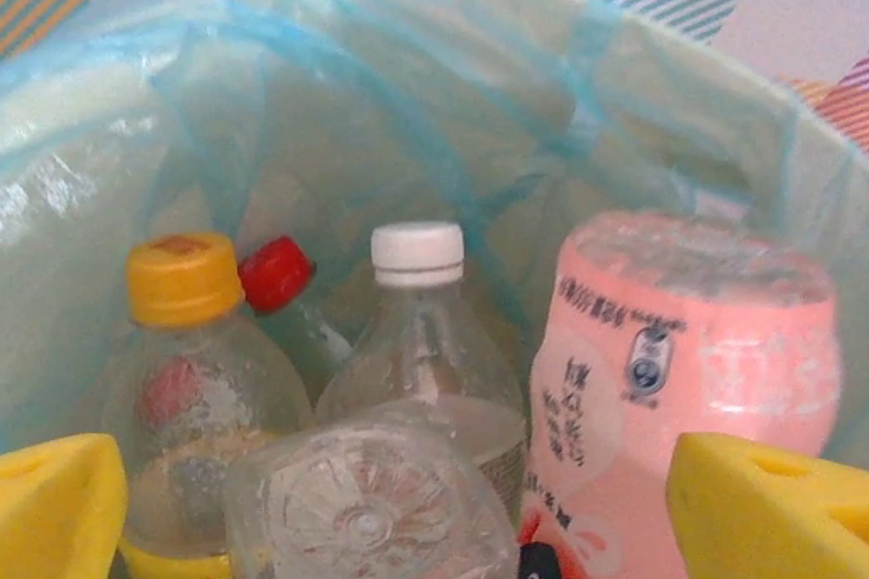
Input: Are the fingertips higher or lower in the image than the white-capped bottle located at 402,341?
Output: Lower.
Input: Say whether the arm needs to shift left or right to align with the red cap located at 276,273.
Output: Left.
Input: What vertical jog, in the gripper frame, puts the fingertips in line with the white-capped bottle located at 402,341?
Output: 5.7 centimetres down.
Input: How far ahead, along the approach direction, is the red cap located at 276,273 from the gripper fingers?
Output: 14.0 centimetres.
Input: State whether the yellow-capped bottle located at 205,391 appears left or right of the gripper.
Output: Left.
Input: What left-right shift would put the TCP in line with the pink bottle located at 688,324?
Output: 5.9 centimetres to the right.
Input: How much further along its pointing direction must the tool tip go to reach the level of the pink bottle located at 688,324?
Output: 4.1 centimetres.
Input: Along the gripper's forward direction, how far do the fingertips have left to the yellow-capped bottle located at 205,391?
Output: 7.2 centimetres.
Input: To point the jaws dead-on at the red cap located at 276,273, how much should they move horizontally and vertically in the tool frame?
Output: 4.1 centimetres to the left, 5.2 centimetres down.
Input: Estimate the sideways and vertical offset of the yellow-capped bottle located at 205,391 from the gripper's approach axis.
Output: 5.0 centimetres to the left, 4.8 centimetres down.
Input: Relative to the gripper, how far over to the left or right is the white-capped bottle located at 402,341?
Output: 0.3 centimetres to the right.
